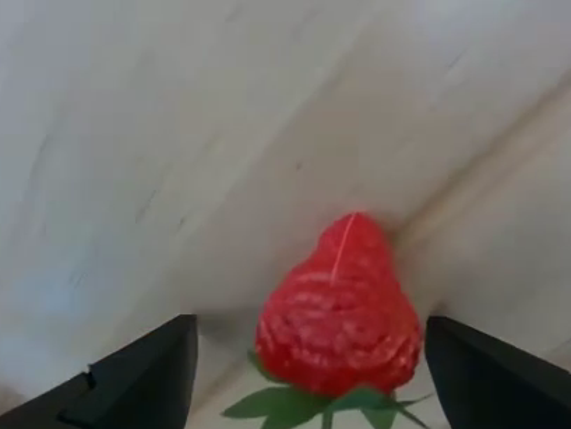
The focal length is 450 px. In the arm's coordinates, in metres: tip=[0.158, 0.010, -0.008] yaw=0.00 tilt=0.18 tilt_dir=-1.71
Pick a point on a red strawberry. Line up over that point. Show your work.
Red strawberry: pixel (339, 315)
Where the gripper would land: (315, 334)
Error right in the picture ~ 0.002 m
Error up in the picture ~ 0.022 m
Picture right, in the arm's axes = (cos(yaw), sin(yaw)) = (cos(0.00), sin(0.00)) = (1.000, 0.000)
Picture up, in the arm's axes = (-sin(yaw), cos(yaw)) = (0.000, 1.000)
Move = error right * picture right + error up * picture up = 0.002 * (1.000, 0.000) + 0.022 * (0.000, 1.000) = (0.002, 0.022) m
Goal = tip + move = (0.158, 0.010) + (0.002, 0.022) = (0.160, 0.032) m
Distance to move = sqrt(0.002**2 + 0.022**2) = 0.022 m
Lined up already (within 0.02 m)? 0.022 >= 0.02, so no
